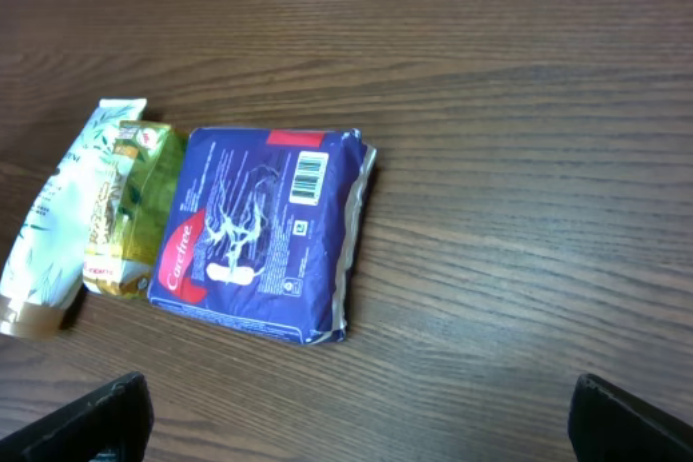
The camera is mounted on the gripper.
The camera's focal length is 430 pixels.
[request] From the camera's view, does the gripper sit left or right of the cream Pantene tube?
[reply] Right
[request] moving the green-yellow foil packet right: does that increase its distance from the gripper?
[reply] No
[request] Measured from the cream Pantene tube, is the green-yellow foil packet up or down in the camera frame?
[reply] Up
